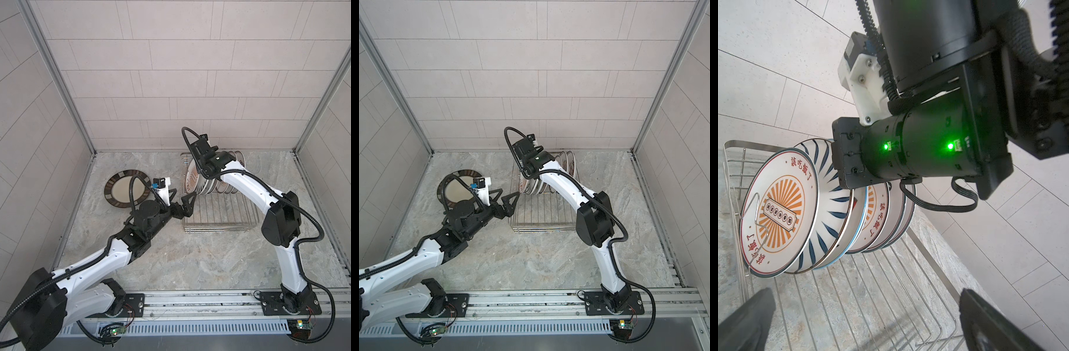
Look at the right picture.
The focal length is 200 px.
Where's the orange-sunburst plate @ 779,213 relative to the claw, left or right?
left
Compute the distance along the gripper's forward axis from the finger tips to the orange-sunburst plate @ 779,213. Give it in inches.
7.6
